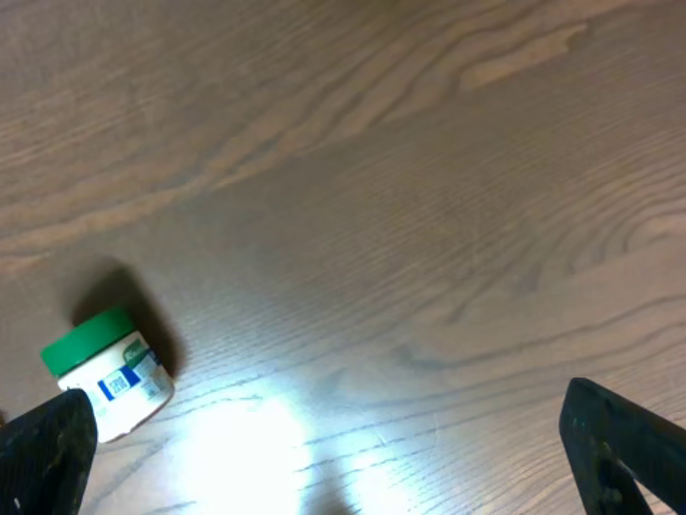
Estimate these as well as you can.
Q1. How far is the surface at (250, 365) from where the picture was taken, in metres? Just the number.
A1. 0.393

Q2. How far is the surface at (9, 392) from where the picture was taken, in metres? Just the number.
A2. 0.376

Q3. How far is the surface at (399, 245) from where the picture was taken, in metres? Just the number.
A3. 0.397

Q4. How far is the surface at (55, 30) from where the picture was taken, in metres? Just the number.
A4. 0.360

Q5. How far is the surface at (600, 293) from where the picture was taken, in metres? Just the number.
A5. 0.416

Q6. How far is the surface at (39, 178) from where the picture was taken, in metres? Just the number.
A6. 0.367

